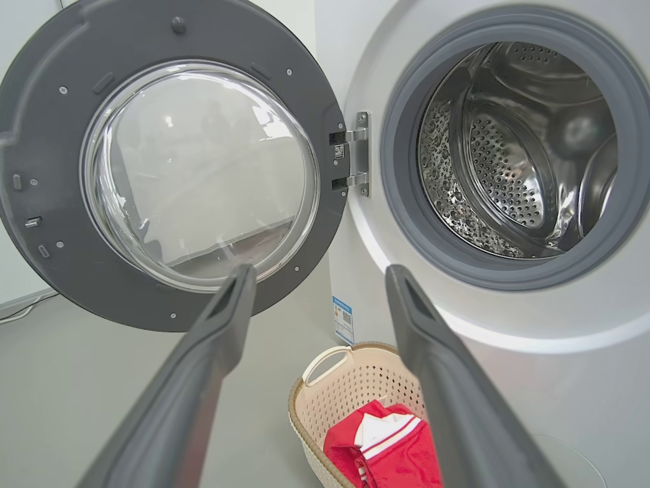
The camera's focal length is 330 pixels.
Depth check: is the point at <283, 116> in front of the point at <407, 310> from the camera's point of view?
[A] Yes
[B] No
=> B
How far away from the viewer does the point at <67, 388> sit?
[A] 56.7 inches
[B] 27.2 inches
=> B
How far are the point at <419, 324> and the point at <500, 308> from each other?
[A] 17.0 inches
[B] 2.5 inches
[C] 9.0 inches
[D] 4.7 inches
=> A
